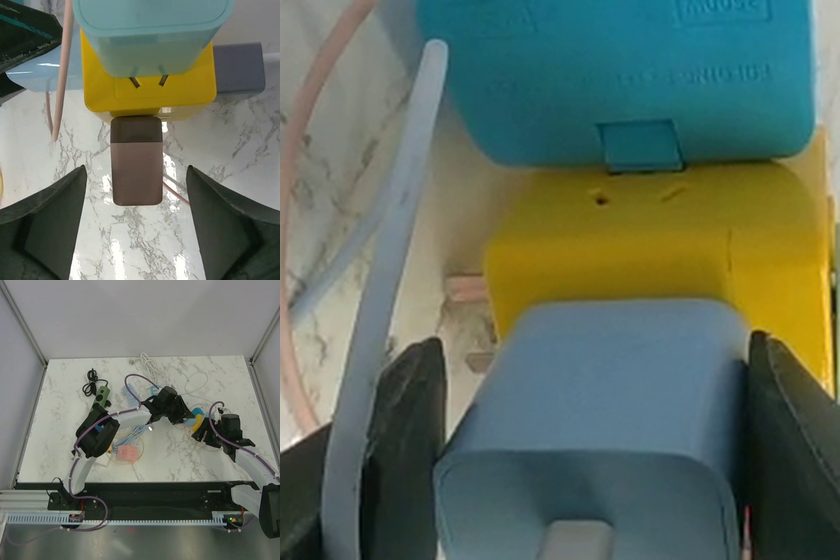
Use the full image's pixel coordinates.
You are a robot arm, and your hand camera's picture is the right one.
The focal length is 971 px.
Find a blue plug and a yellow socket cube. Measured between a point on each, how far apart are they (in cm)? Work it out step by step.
Blue plug: at (594, 467), depth ~ 11.7 cm
Yellow socket cube: at (653, 267), depth ~ 15.2 cm
Gap in the image plane ~ 2.5 cm
Depth gap = 15.2 - 11.7 = 3.5 cm
Straight-line distance = sqrt(gap in the image plane**2 + depth gap**2) = sqrt(2.5**2 + 3.5**2) = 4.3 cm
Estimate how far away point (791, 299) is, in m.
0.152
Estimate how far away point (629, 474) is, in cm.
11.7
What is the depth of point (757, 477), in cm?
12.6
